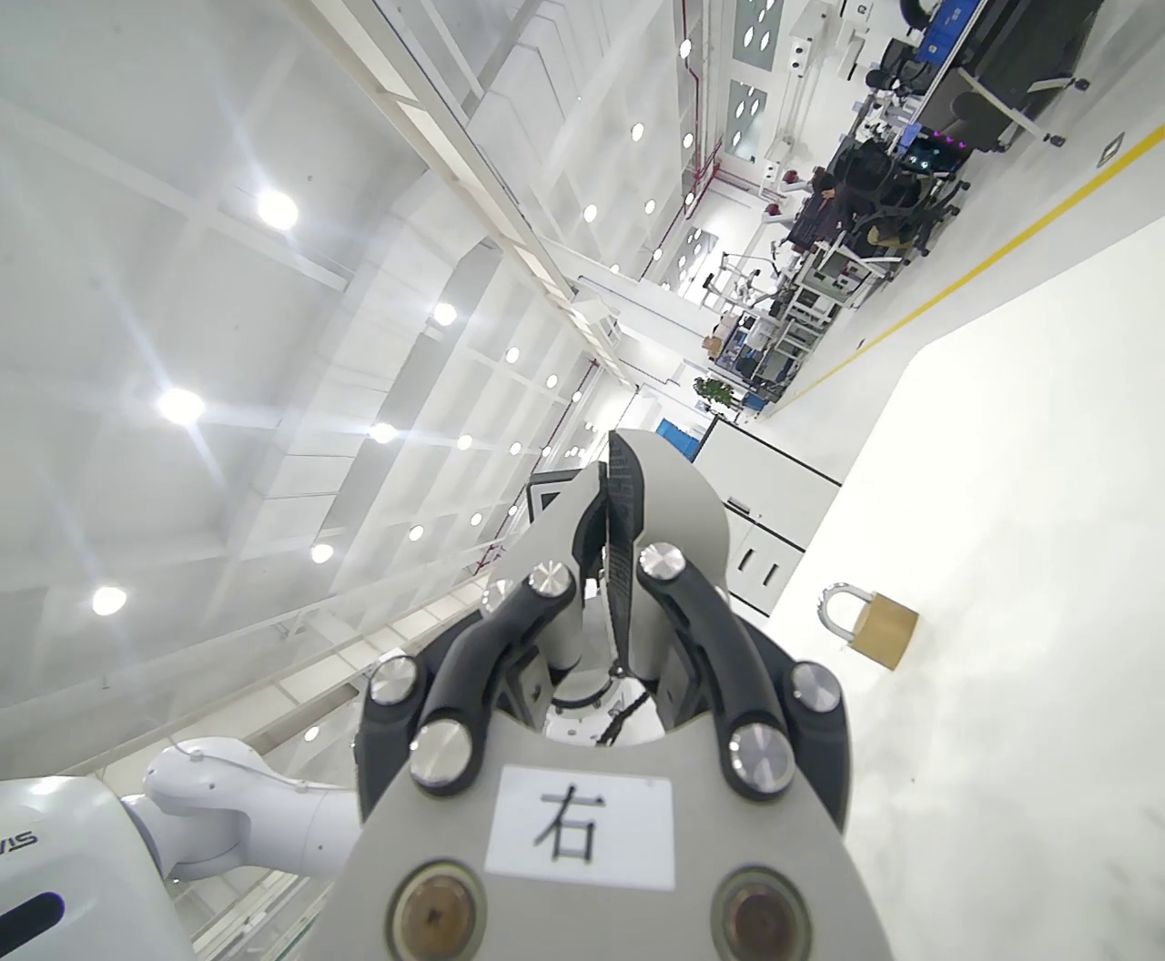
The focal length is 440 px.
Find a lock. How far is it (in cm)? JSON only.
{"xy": [874, 627], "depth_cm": 29.1}
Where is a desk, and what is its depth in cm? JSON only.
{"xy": [1003, 440], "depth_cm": 29.0}
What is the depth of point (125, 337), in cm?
215.5
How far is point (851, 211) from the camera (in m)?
3.59
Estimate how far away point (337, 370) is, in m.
3.27
